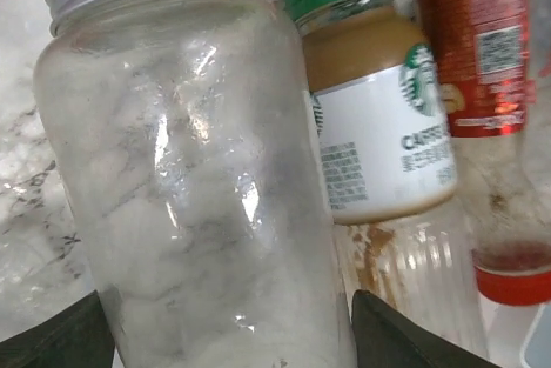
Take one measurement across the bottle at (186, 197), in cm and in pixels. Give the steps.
True span ≈ 6.3 cm
Edge pixels: (75, 218), (318, 174)
Span in the image = √((318 − 75)² + (218 − 174)²) = 247 px
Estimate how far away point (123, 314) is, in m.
0.12
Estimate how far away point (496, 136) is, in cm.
16.8
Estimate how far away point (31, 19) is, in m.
0.17
